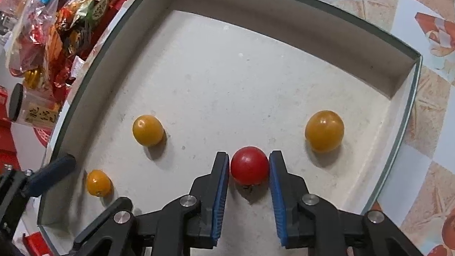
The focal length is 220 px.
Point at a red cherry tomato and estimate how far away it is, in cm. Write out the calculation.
Location: (249, 163)
Edges: (249, 146), (249, 185)
Apparent size = 185 − 146 = 39 px
Real size ≈ 2.1 cm
Depth = focal length × real size / apparent size = 220 × 2.1 / 39 = 11.8 cm
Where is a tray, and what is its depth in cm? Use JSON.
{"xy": [231, 60], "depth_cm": 15.3}
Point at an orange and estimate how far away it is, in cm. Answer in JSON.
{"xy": [99, 184], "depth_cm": 13.2}
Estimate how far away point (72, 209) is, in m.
0.149
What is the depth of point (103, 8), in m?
0.396
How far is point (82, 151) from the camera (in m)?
0.160
